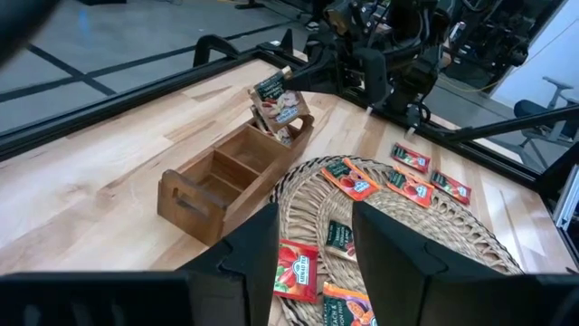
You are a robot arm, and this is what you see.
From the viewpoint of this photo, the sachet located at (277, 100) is 0.41 m away.
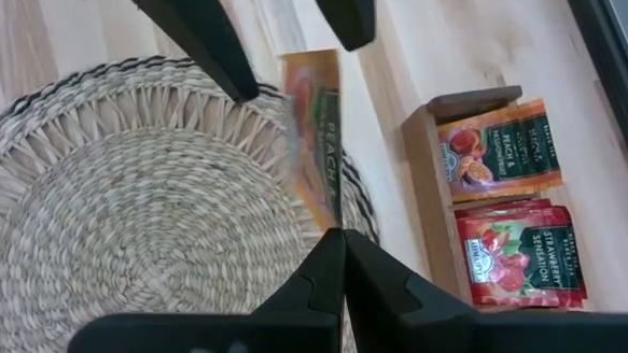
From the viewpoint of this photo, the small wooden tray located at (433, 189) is 0.27 m away.
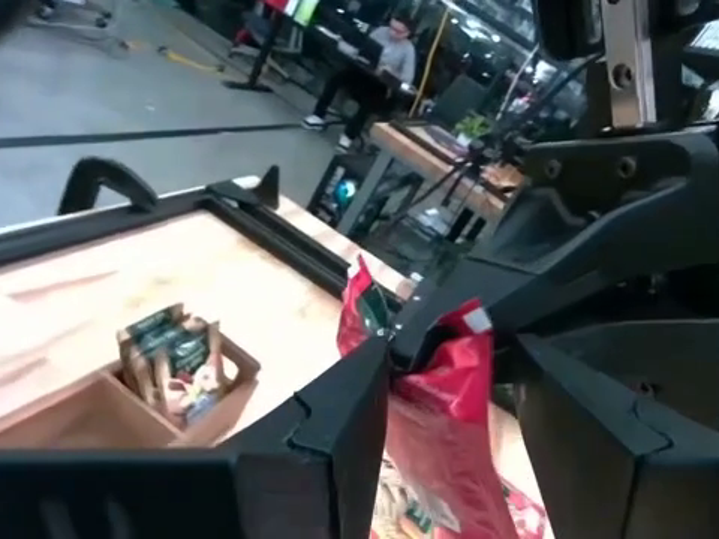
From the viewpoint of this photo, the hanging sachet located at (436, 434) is 0.10 m away.
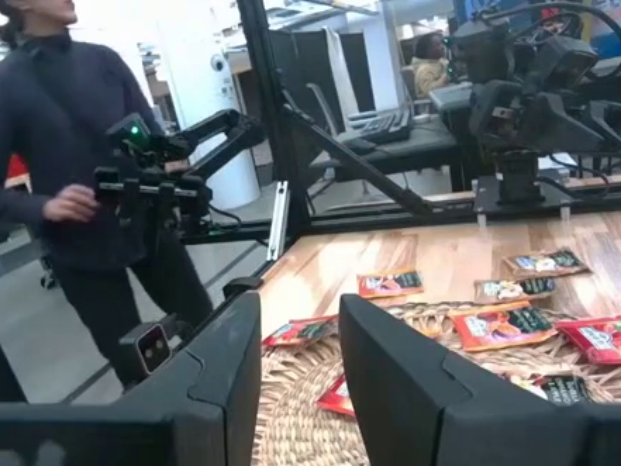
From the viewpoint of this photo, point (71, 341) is 2.35 m away.
